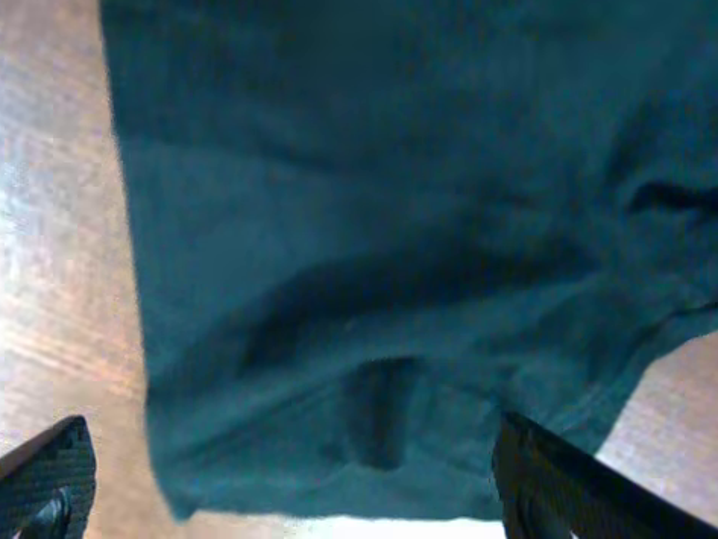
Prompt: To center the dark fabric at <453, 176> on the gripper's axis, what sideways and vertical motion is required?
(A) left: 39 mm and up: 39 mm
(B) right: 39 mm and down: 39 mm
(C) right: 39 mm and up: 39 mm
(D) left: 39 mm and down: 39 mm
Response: C

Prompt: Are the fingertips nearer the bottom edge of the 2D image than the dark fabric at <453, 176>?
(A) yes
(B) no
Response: A

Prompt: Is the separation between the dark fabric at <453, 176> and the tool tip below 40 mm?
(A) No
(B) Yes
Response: A

